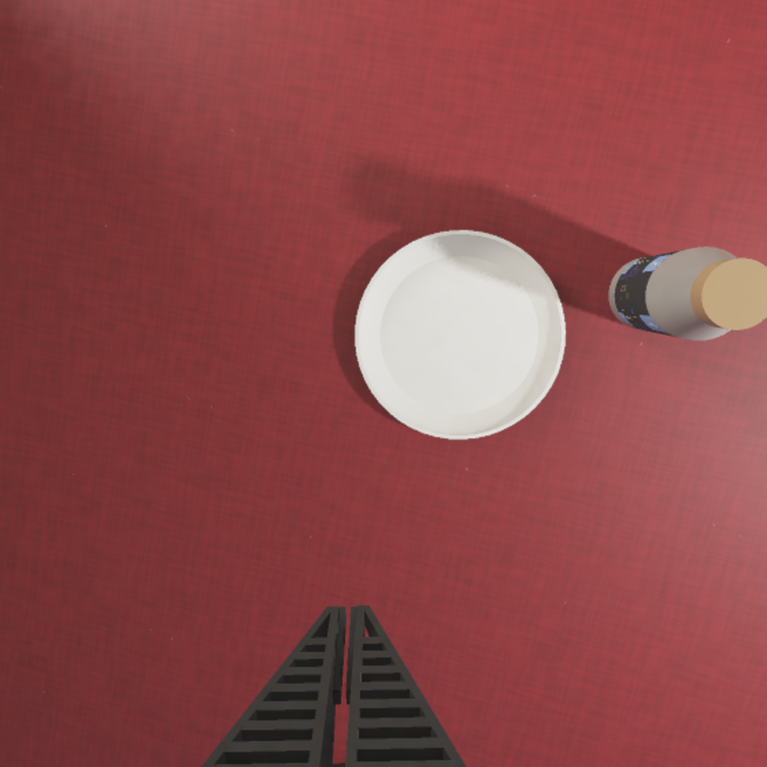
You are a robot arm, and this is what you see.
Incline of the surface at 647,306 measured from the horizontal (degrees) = 90
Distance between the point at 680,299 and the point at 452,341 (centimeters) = 15.0
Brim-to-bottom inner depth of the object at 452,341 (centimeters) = 0.9
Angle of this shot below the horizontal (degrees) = 79
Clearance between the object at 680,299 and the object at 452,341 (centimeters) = 3.1
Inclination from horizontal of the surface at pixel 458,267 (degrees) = 0
